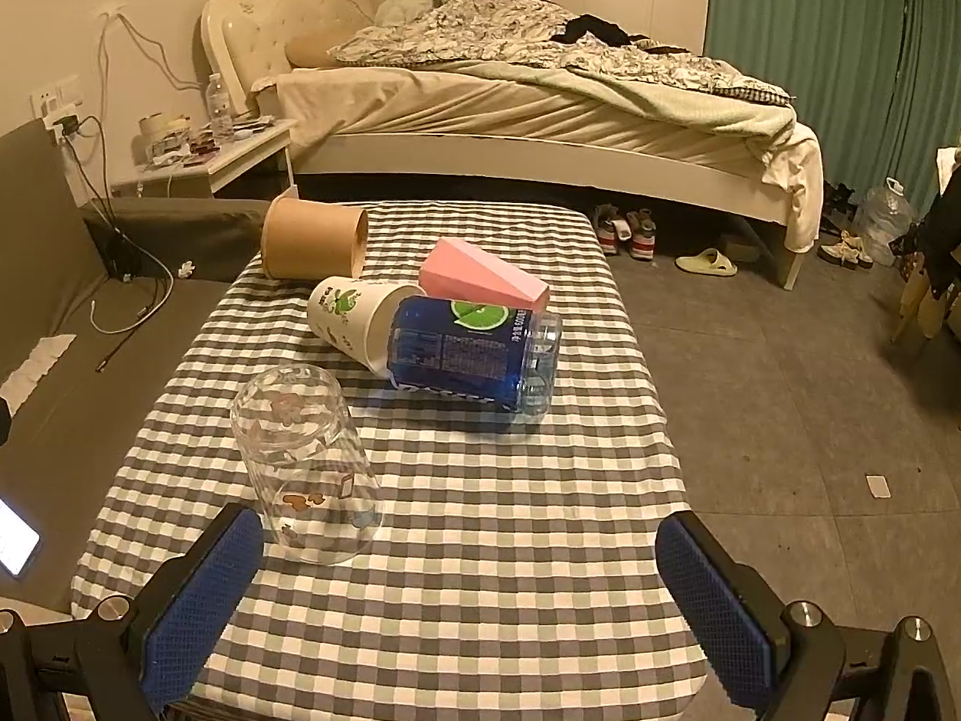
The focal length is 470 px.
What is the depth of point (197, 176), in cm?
95.4
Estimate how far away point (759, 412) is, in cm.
100.7
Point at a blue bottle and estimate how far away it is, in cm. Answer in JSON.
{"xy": [470, 358], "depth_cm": 29.3}
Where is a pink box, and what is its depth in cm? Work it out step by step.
Pixel: (485, 277)
Edges: (422, 264), (545, 283)
Apparent size = sqrt((545 - 422)^2 + (283 - 264)^2) = 124 px
True size ≈ 9.9 cm
Distance from the camera = focal length * true size / apparent size = 470 * 9.9 / 124 = 37.5 cm
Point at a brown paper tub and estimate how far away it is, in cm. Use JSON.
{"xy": [313, 239], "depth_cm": 40.2}
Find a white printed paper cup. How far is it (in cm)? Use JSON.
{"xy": [355, 319], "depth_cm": 31.8}
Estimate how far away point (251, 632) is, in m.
0.207
